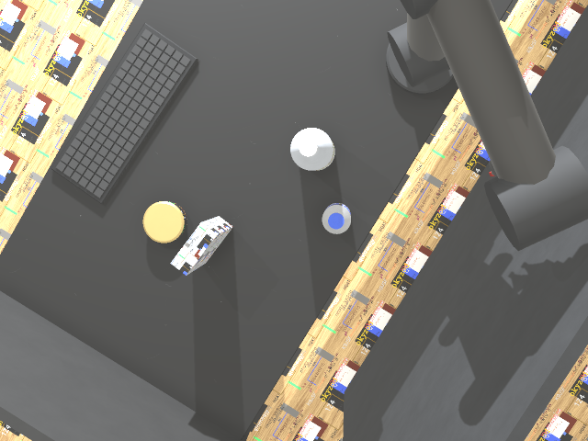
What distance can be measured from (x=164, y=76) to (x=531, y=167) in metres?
0.806

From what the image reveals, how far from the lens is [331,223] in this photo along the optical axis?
54.71 inches

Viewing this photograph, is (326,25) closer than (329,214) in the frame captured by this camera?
No

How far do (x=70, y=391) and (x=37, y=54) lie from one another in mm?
1427

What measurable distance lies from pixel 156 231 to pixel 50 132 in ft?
3.583

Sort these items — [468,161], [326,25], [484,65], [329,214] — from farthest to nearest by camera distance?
1. [468,161]
2. [326,25]
3. [329,214]
4. [484,65]

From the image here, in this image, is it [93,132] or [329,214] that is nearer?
[329,214]

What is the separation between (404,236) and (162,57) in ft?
3.684

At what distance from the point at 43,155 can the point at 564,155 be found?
1.856 m

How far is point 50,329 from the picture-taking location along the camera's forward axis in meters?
1.556

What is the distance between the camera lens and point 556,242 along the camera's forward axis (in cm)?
125.4

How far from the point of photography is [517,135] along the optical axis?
0.995 meters

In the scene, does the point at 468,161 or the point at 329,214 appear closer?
the point at 329,214

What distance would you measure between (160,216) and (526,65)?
4.428ft

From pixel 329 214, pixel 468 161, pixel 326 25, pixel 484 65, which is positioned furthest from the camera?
pixel 468 161

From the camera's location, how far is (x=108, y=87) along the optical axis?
1.529 metres

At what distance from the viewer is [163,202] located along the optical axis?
1.520m

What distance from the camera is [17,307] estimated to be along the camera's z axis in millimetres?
1565

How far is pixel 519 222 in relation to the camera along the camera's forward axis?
3.300 feet

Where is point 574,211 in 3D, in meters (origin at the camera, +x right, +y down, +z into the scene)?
(0.377, -0.012, 1.007)

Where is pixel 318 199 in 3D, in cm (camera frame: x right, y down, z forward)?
(5.0, -4.2, 153.0)

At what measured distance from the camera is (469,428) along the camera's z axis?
1.131 meters

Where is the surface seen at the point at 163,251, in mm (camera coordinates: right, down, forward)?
(-270, 64, 1561)
